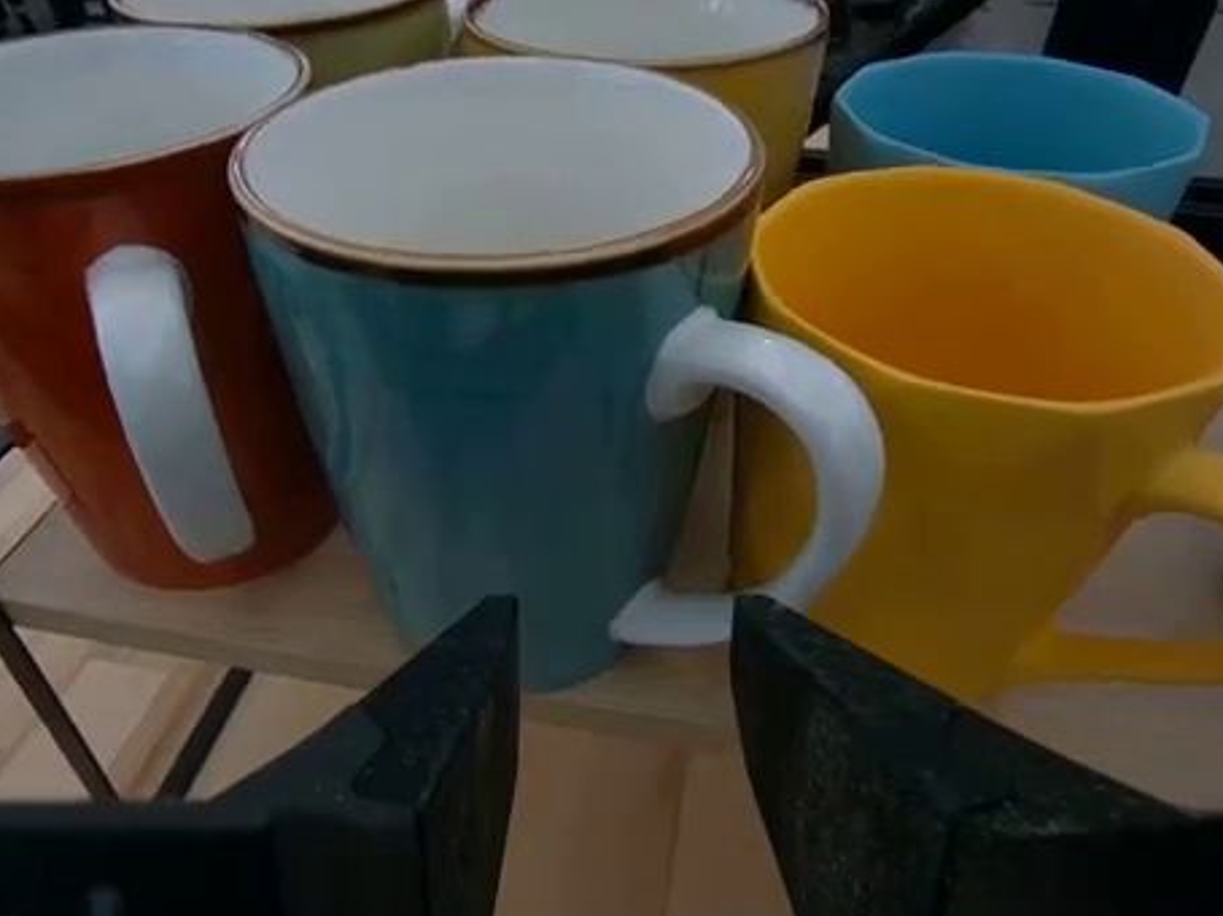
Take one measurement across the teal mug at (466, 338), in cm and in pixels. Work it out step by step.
True size: about 12.7 cm
Opposite edges: (415, 639), (514, 57)
Apparent size = sqrt((514 - 415)^2 + (639 - 57)^2) = 590 px
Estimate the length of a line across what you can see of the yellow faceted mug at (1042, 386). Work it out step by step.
True size: about 10.6 cm
Opposite edges: (1002, 174), (1099, 679)
Apparent size = sqrt((1099 - 1002)^2 + (679 - 174)^2) = 514 px
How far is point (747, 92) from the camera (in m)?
0.20
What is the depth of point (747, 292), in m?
0.15
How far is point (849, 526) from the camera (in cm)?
13.2
